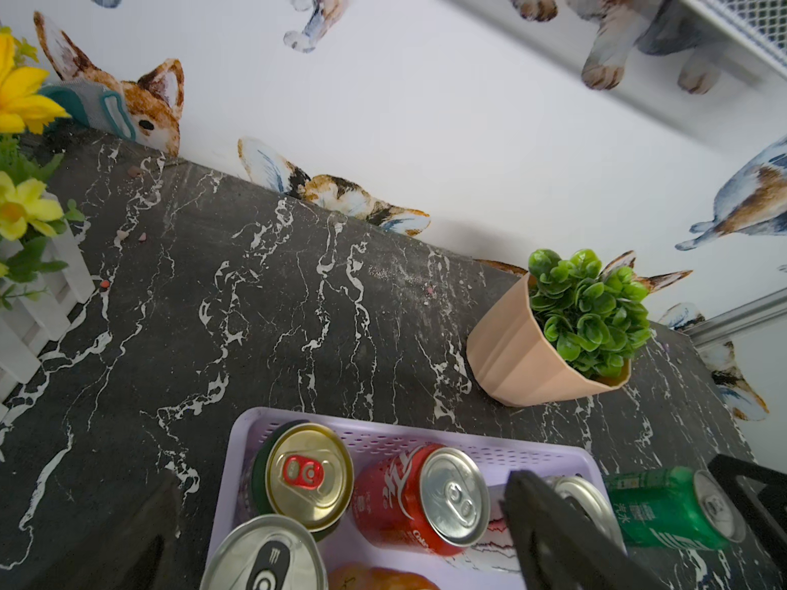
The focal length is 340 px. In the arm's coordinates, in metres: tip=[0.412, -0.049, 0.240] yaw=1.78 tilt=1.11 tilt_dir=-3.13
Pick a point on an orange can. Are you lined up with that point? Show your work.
Orange can: pixel (359, 585)
Spot straight below the gripper: (274, 515)
Offset right in the picture: about 0.072 m
Offset up in the picture: about -0.032 m
Picture right, in the arm's axes = (cos(yaw), sin(yaw)) = (cos(1.78), sin(1.78)) = (-0.208, 0.978)
Picture up, in the arm's axes = (-sin(yaw), cos(yaw)) = (-0.978, -0.208)
Move = offset right * picture right + offset up * picture up = 0.072 * (-0.208, 0.978) + (-0.032) * (-0.978, -0.208) = (0.016, 0.077) m
New position = tip + move = (0.412, -0.049) + (0.016, 0.077) = (0.428, 0.028) m
Distance to move = sqrt(0.016^2 + 0.077^2) = 0.079 m
Lined up (within 0.02 m)? 0.079 >= 0.02, so no
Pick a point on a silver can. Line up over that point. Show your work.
Silver can: pixel (264, 567)
Spot straight below the gripper: (274, 515)
Offset right in the picture: about -0.003 m
Offset up in the picture: about -0.020 m
Picture right, in the arm's axes = (cos(yaw), sin(yaw)) = (cos(1.78), sin(1.78)) = (-0.208, 0.978)
Picture up, in the arm's axes = (-sin(yaw), cos(yaw)) = (-0.978, -0.208)
Move = offset right * picture right + offset up * picture up = -0.003 * (-0.208, 0.978) + (-0.020) * (-0.978, -0.208) = (0.020, 0.001) m
New position = tip + move = (0.412, -0.049) + (0.020, 0.001) = (0.432, -0.048) m
Distance to move = sqrt(0.020^2 + 0.001^2) = 0.02002 m
Already lined up (within 0.02 m)? 0.02002 >= 0.02, so no
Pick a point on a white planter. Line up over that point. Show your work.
White planter: pixel (18, 340)
Spot straight below the gripper: (274, 515)
Offset right in the picture: about -0.178 m
Offset up in the picture: about 0.103 m
Picture right, in the arm's axes = (cos(yaw), sin(yaw)) = (cos(1.78), sin(1.78)) = (-0.208, 0.978)
Picture up, in the arm's axes = (-sin(yaw), cos(yaw)) = (-0.978, -0.208)
Move = offset right * picture right + offset up * picture up = -0.178 * (-0.208, 0.978) + 0.103 * (-0.978, -0.208) = (-0.064, -0.196) m
New position = tip + move = (0.412, -0.049) + (-0.064, -0.196) = (0.348, -0.245) m
Distance to move = sqrt((-0.064)^2 + (-0.196)^2) = 0.206 m
Already lined up (within 0.02 m)? 0.206 >= 0.02, so no
